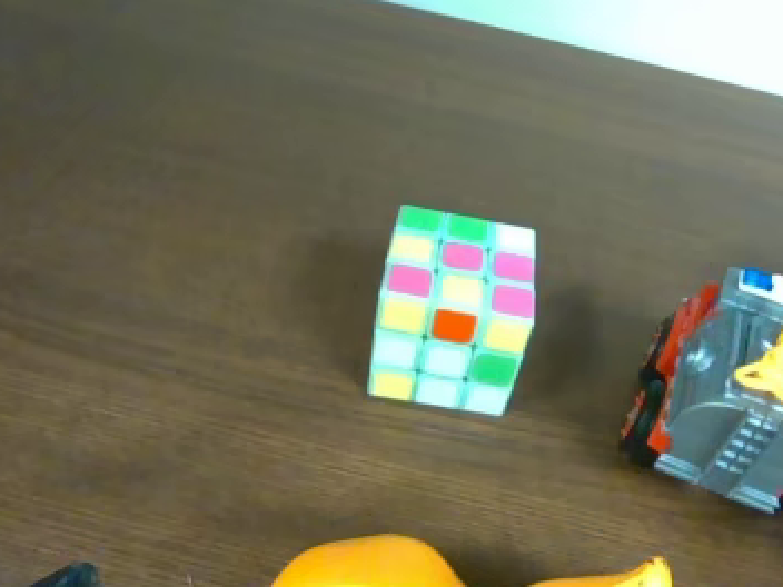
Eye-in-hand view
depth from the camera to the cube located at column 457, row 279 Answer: 0.263 m.
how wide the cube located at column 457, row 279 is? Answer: 0.056 m.
